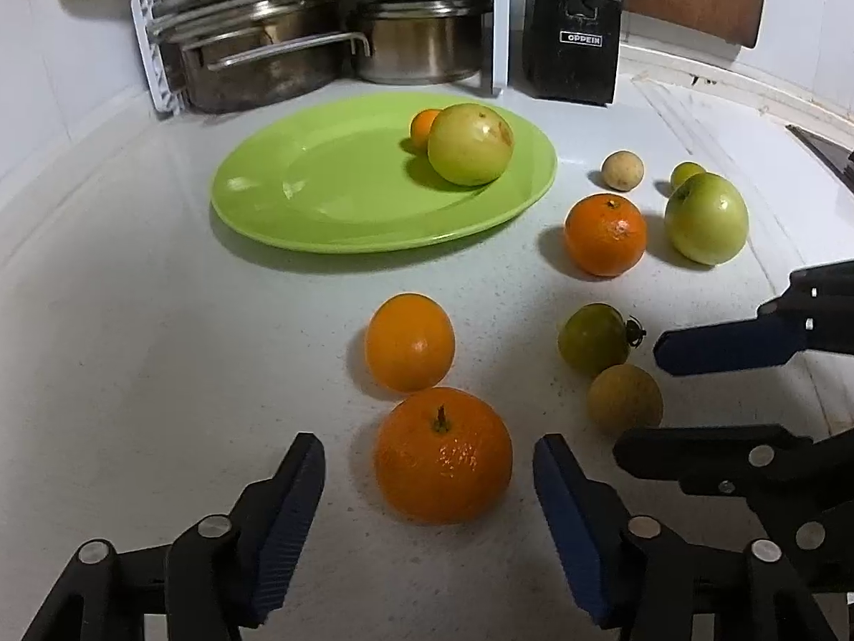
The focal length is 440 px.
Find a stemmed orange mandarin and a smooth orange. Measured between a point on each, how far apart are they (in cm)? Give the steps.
Stemmed orange mandarin: at (443, 452), depth ≈ 11.2 cm
Smooth orange: at (410, 342), depth ≈ 14.8 cm
Gap in the image plane ≈ 3.0 cm
Depth gap = 14.8 - 11.2 = 3.6 cm
Distance = √(gap in the image plane² + depth gap²) = √(3.0² + 3.6²) = 4.7 cm
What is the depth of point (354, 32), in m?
0.37
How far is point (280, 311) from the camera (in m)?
0.20
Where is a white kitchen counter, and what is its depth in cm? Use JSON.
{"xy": [74, 344], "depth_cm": 18.5}
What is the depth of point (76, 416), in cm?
15.5
